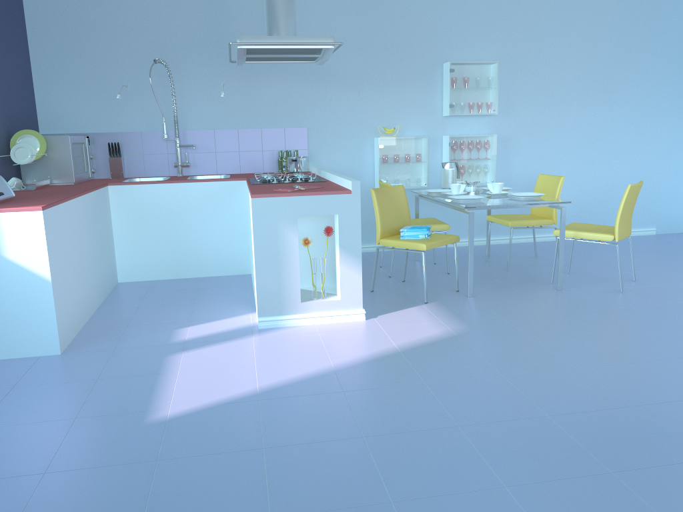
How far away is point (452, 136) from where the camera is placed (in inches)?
204

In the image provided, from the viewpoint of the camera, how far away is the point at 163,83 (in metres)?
4.82

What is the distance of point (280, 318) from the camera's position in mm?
3319

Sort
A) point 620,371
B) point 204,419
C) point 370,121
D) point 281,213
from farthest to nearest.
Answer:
point 370,121
point 281,213
point 620,371
point 204,419

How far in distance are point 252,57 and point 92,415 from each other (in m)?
2.46

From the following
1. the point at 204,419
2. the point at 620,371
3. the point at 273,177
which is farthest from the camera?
the point at 273,177

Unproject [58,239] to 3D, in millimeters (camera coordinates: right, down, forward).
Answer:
(-1469, -88, 3069)

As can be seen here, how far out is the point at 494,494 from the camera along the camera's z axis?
68.8 inches

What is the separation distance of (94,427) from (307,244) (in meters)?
1.50

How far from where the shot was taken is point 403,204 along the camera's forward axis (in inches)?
161

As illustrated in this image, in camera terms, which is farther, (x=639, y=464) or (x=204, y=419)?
(x=204, y=419)

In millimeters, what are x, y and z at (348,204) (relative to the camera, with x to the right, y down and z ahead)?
(39, -286, 3276)

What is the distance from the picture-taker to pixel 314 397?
7.95 feet

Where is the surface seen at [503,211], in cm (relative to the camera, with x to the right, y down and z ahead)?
(153, -42, 556)

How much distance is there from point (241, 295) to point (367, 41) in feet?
8.18

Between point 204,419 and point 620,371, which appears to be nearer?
point 204,419

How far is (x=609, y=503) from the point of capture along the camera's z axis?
1693 mm

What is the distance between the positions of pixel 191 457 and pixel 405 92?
3972 millimetres

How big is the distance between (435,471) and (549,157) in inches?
170

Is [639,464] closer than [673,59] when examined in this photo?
Yes

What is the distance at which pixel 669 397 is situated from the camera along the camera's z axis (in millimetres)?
2339

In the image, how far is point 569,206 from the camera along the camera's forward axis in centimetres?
567

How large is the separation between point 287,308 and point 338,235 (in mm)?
504
